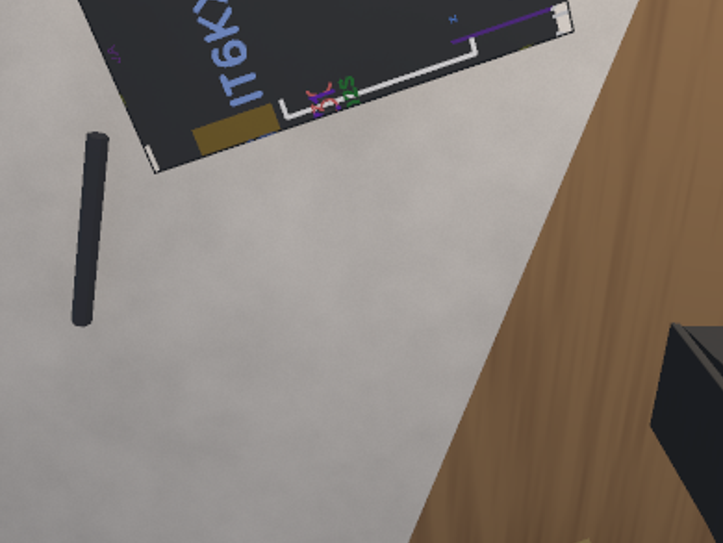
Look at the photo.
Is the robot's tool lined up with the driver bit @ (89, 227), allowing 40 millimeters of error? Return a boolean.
False
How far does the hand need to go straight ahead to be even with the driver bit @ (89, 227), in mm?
Around 181 millimeters to go.
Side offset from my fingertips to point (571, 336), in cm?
Probably 9.1 centimeters right.
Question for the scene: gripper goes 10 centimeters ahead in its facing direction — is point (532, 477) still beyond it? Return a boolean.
True
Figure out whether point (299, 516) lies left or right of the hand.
Left, I think.
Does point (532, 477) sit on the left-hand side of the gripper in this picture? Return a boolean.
False
